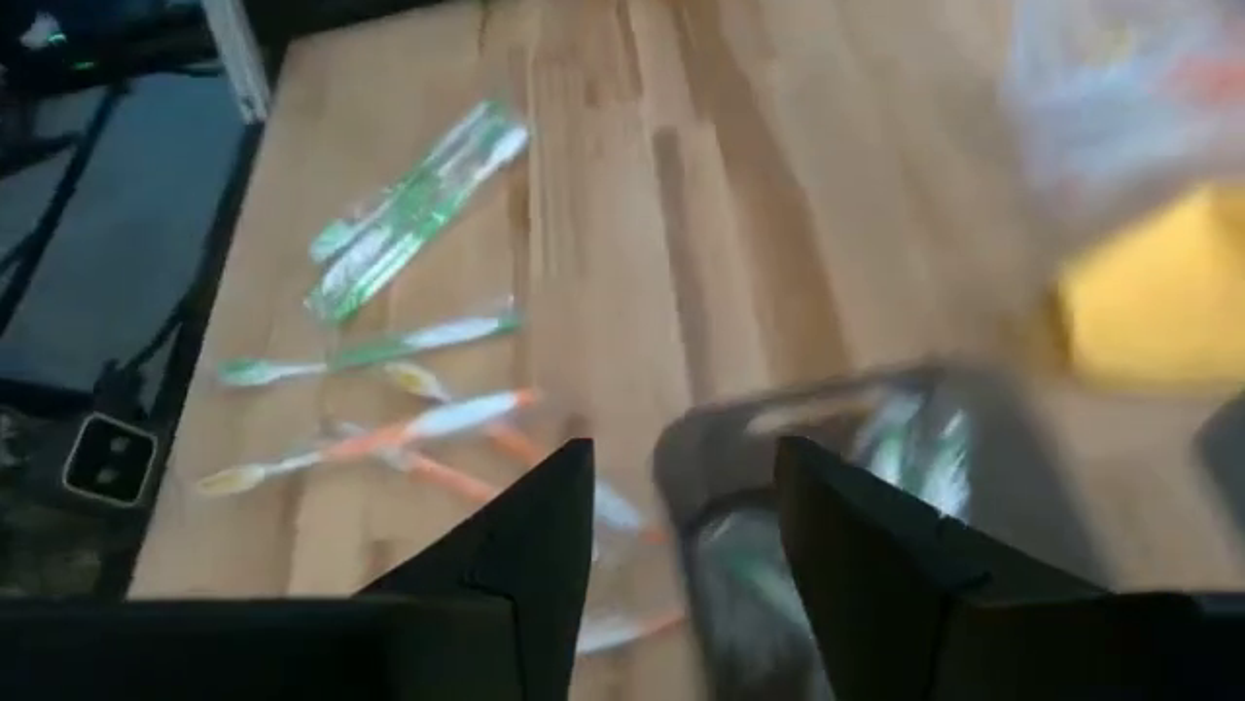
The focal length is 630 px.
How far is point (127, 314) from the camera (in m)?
0.434
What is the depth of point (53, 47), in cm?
59.4
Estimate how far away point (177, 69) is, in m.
0.596
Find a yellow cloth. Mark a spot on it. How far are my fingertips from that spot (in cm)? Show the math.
Where the fingertips would meet: at (695, 458), depth ≈ 10.9 cm
Yellow cloth: at (1152, 291), depth ≈ 29.5 cm
Forward = object depth - fingertip depth = 29.5 - 10.9 = 18.6 cm
Right of the fingertips ≈ 23.5 cm
Down from the fingertips ≈ -4.7 cm
Distance = √(forward² + right² + down²) = √(18.6² + 23.5² + (-4.7)²) = 30.3 cm
